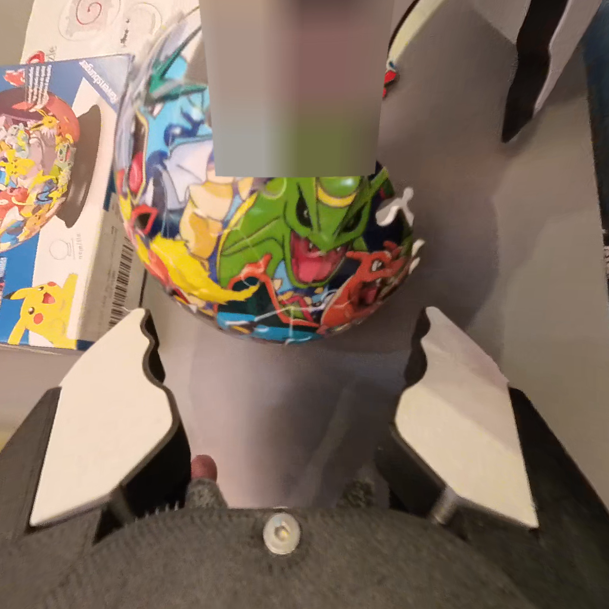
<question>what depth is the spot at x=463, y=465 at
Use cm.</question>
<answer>6.3 cm</answer>
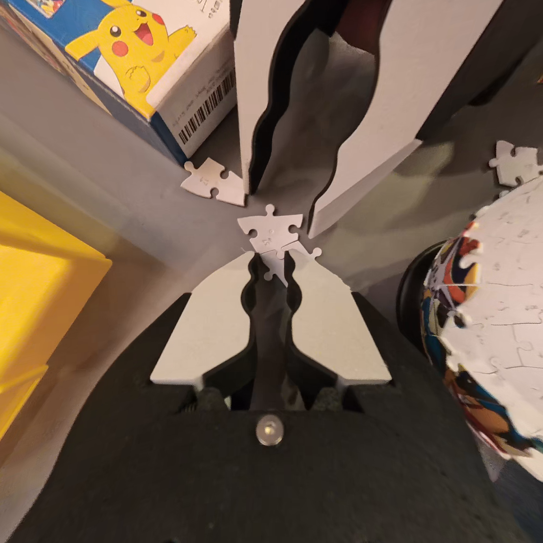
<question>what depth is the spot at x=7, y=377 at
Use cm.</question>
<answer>9.7 cm</answer>
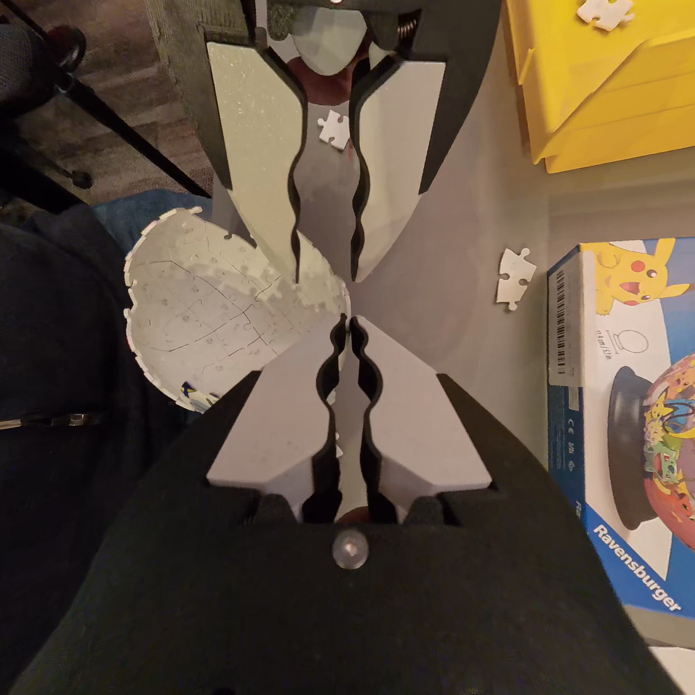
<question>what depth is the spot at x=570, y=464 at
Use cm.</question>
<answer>17.3 cm</answer>
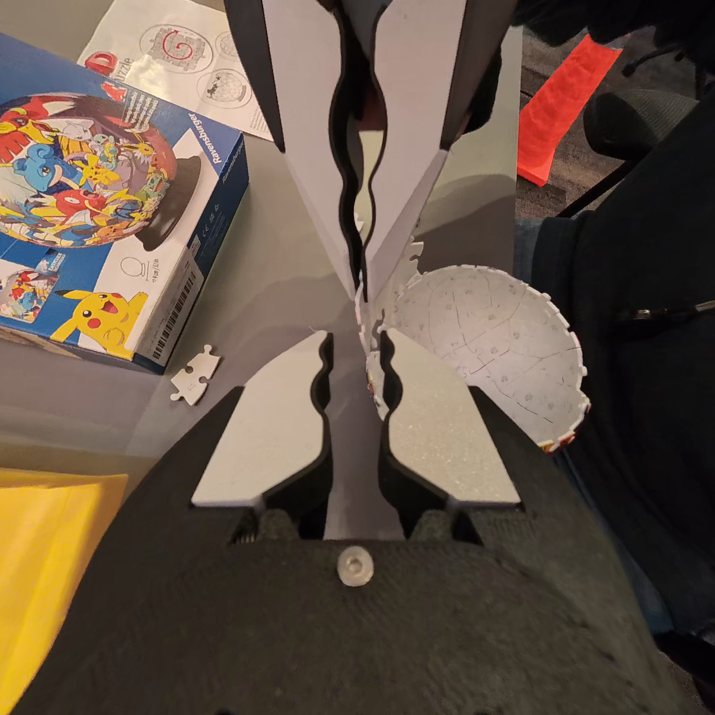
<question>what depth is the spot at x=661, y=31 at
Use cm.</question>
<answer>23.4 cm</answer>
